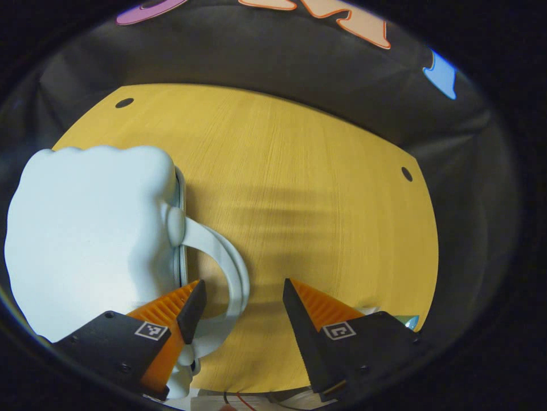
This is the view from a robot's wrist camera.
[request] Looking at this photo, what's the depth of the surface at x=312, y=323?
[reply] Close to 75 mm.
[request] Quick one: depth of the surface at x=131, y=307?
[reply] It's about 79 mm away.
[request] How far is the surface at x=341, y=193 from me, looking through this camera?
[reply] Roughly 276 mm from the viewpoint.
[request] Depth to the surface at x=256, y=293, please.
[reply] The camera is 182 mm from the surface at x=256, y=293.
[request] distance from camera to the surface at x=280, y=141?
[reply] Maybe 284 mm.
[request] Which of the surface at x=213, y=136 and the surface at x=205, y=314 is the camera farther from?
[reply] That's the surface at x=213, y=136.
